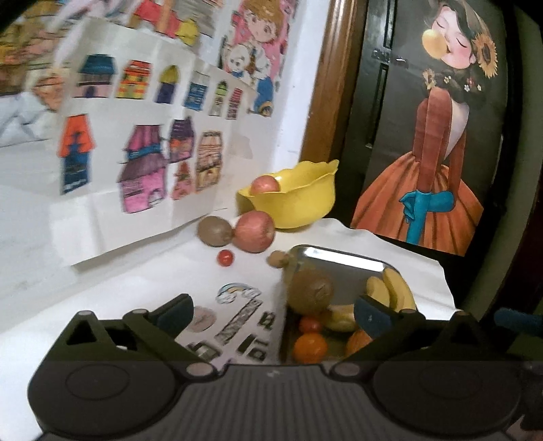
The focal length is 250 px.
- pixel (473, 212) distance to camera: 0.829 m.
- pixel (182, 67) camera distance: 0.264 m.
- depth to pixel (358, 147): 0.813 m.
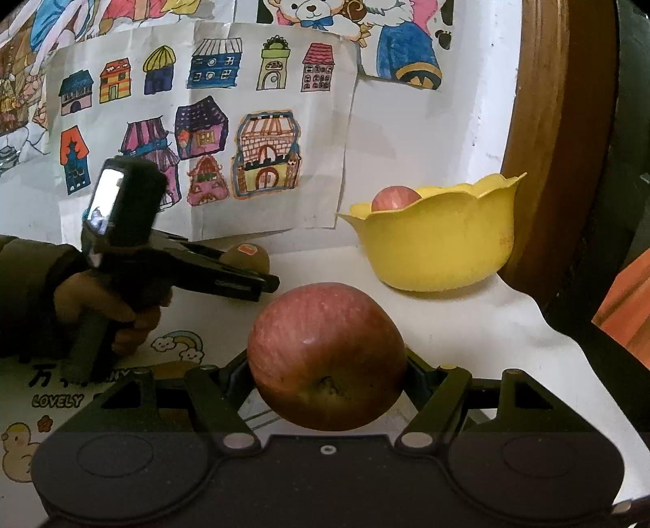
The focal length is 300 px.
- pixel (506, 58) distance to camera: 0.299 m.
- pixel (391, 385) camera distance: 0.107 m.
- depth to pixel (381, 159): 0.385 m.
